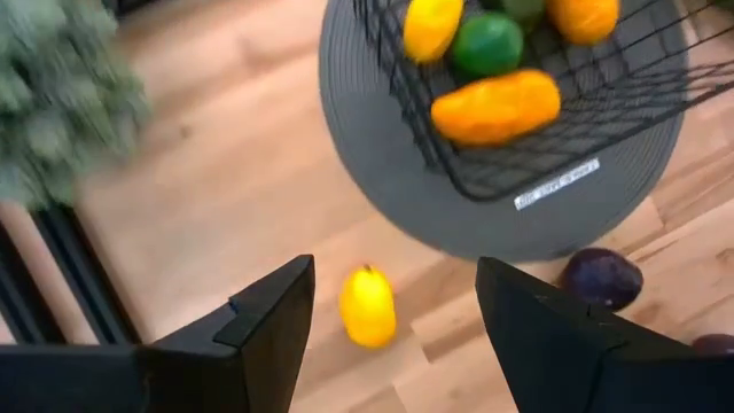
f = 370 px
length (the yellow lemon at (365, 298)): 6.6 cm
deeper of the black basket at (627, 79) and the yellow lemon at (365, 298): the black basket
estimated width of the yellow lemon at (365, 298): 4.6 cm
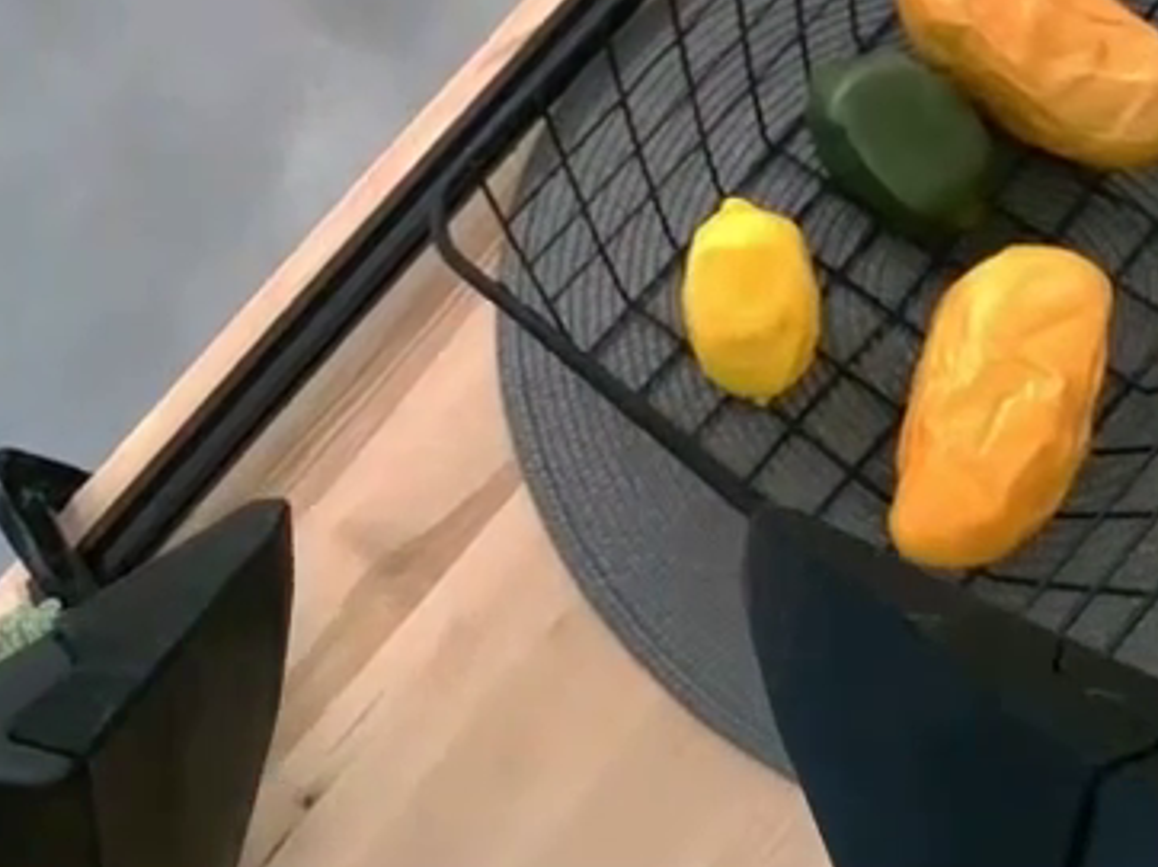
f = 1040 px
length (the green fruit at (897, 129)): 7.4 cm
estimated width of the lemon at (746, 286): 4.6 cm
